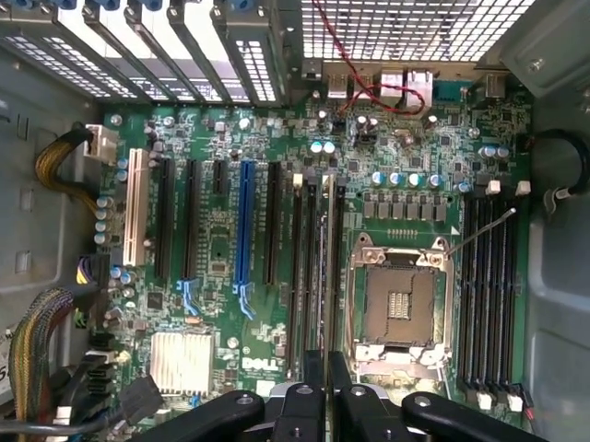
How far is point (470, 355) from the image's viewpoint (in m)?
0.263

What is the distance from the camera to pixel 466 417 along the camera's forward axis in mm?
86

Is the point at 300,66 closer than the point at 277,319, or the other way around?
the point at 300,66

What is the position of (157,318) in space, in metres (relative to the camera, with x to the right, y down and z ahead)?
(-0.105, 0.071, 0.276)

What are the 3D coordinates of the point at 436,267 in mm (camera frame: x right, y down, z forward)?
(104, 31, 264)

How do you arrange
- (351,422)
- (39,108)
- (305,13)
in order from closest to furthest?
(351,422) → (305,13) → (39,108)

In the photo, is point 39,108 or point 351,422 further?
point 39,108

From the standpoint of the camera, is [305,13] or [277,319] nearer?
[305,13]

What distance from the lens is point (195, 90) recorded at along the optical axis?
252 millimetres

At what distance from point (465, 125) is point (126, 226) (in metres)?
0.260

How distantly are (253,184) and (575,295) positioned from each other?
22.1 cm

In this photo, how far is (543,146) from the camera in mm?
250

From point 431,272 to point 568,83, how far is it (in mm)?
139

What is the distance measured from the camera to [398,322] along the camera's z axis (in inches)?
10.44

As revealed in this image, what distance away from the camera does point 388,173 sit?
0.269m

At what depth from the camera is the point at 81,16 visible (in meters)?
0.171

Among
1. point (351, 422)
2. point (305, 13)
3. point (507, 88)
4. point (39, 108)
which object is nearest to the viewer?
point (351, 422)

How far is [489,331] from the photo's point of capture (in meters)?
0.259

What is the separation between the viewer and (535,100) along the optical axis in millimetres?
261

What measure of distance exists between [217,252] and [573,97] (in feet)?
0.835

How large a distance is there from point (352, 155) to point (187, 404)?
0.740ft

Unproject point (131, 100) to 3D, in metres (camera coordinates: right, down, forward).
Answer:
(-0.124, -0.095, 0.274)

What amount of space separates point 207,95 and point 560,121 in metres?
0.237
